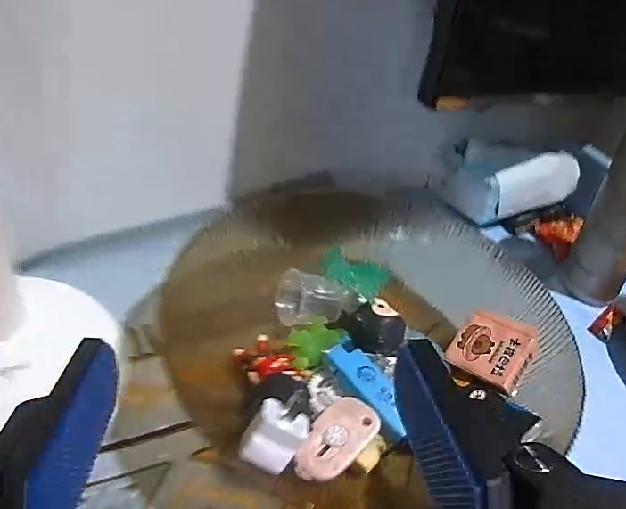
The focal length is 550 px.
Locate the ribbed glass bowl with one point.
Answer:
[543, 306]

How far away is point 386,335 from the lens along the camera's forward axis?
1.198ft

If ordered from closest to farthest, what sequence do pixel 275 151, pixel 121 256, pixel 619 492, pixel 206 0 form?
pixel 619 492, pixel 206 0, pixel 121 256, pixel 275 151

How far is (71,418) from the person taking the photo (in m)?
0.09

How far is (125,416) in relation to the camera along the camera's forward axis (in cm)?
31.3

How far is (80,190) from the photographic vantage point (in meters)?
0.37

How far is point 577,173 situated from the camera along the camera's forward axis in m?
0.56

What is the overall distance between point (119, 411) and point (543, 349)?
0.28 metres

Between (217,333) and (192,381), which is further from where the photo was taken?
(217,333)

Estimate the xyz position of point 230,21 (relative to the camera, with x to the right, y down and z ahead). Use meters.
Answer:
(-0.055, -0.160, 0.352)

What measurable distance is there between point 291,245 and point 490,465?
337 mm

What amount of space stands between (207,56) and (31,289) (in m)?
0.21

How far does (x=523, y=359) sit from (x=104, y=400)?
305mm

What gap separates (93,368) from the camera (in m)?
0.10

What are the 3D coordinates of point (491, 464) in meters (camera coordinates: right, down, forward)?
(0.029, 0.033, 0.079)

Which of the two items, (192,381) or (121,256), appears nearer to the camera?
(192,381)

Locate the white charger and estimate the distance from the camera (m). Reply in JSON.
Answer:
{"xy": [274, 434], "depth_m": 0.283}

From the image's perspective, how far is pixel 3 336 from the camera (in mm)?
310

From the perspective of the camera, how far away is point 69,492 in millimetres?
82
